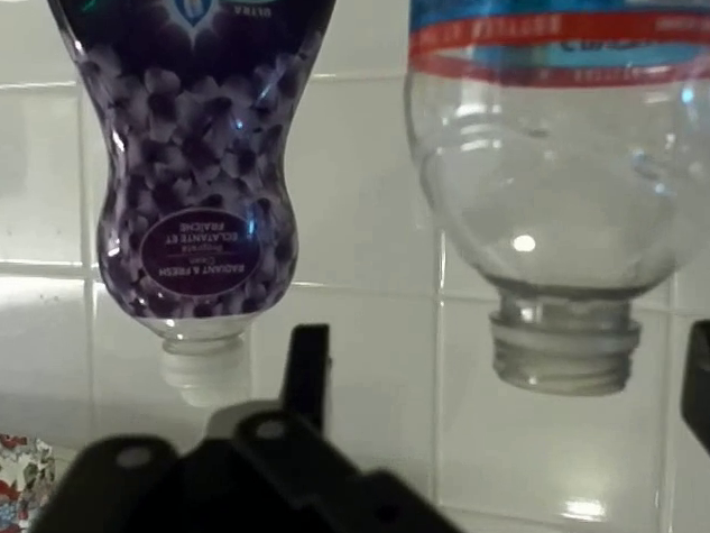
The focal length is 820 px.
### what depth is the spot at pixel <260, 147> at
Around 0.266 meters

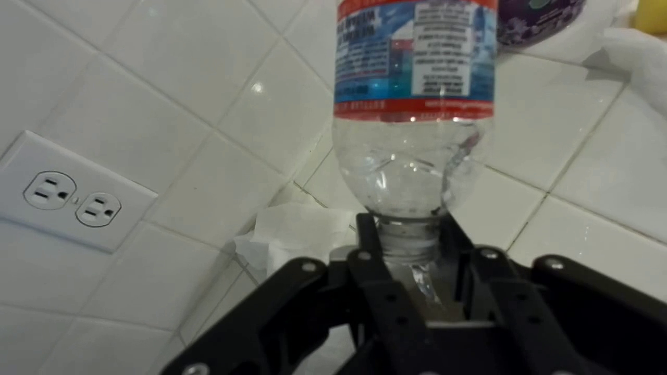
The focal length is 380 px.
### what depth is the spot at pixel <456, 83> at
Around 0.132 meters

